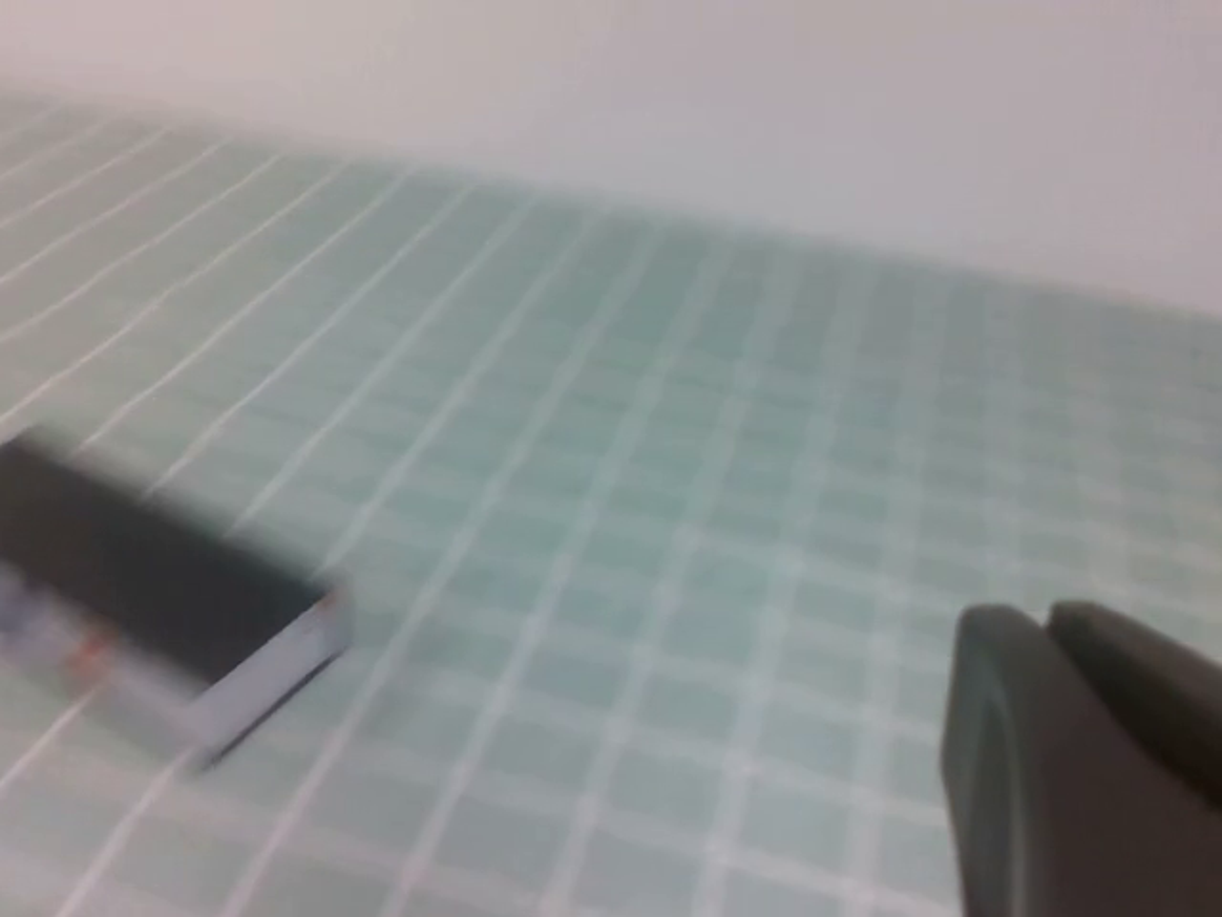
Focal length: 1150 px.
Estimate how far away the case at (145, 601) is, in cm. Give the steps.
True span ≈ 8.0 cm
Edges: (95, 704), (188, 514)
Apparent span = √((188 − 95)² + (704 − 514)²) = 212 px
Depth = focal length × true span ÷ apparent span = 1150 × 8.0 ÷ 212 = 43.4 cm
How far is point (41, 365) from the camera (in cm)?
62.0
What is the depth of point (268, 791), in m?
0.41
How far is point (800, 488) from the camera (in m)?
0.58
